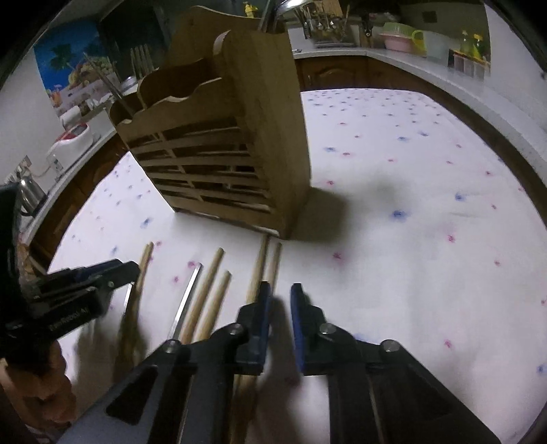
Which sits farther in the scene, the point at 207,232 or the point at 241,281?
the point at 207,232

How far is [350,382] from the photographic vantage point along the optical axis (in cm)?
5.1

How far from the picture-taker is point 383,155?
18.9 cm

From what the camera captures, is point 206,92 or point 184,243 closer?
point 206,92

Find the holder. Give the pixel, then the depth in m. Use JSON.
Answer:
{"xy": [222, 147], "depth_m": 0.107}

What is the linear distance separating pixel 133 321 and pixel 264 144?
0.170 metres

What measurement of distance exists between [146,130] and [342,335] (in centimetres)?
17.0

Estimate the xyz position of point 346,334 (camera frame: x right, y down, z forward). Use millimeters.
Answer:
(28, 41, 75)

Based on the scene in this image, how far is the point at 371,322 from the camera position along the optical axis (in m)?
0.104

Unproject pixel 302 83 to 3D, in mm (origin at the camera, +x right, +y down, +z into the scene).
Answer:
(127, -800, 897)

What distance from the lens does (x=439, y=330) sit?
8.6 centimetres

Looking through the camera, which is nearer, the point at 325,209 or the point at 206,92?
the point at 206,92

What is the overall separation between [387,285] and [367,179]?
10.1cm

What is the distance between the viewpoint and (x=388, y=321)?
3.98 inches

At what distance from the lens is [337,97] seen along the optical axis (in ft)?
1.071

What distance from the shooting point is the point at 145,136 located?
0.397 feet

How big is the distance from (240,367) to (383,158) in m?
0.213

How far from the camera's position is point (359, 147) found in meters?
0.206
